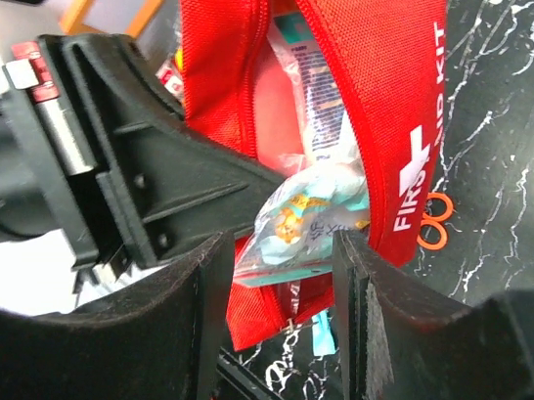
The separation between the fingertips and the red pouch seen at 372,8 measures 9.0 centimeters.
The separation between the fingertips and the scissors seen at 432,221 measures 19.9 centimeters.
